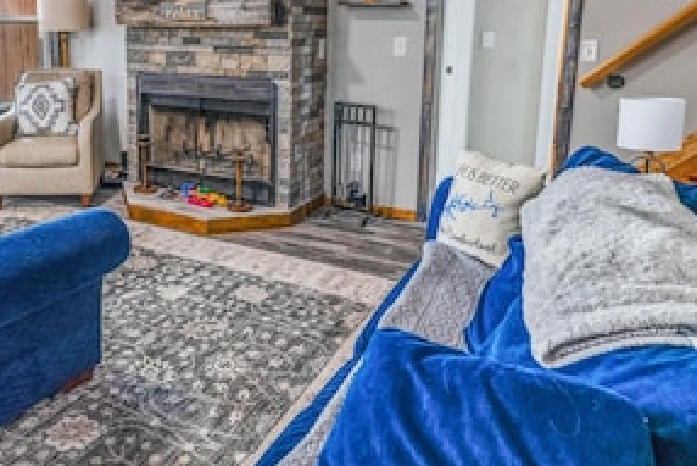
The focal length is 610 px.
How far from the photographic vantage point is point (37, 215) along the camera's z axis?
3.68 m

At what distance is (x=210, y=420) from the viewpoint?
2.03m

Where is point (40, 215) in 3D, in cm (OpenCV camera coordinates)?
(-199, -10, 367)

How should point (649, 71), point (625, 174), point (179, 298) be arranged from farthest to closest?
point (649, 71), point (179, 298), point (625, 174)

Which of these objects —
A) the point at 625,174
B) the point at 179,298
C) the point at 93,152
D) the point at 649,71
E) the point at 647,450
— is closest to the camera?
the point at 647,450

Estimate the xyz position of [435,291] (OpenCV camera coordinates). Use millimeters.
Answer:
(213, 141, 1836)

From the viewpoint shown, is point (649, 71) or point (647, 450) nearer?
point (647, 450)

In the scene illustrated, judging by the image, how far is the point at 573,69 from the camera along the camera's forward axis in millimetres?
3389

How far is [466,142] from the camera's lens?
4.46 metres

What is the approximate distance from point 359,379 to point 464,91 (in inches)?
140

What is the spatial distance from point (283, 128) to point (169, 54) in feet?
3.01

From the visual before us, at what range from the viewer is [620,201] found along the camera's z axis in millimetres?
1375

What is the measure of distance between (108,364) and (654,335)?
1843 millimetres

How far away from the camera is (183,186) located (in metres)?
3.92

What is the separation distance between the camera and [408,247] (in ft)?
11.7

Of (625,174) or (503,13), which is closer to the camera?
(625,174)

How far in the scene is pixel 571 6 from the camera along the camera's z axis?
3.31 meters

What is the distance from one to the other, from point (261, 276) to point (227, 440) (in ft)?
3.81

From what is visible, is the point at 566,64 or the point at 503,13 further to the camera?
the point at 503,13

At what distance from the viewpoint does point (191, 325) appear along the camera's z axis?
2542 millimetres

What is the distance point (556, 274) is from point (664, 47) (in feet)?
8.44

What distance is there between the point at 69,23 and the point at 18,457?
11.0ft

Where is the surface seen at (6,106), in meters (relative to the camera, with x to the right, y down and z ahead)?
(-2.67, -0.97, 4.26)
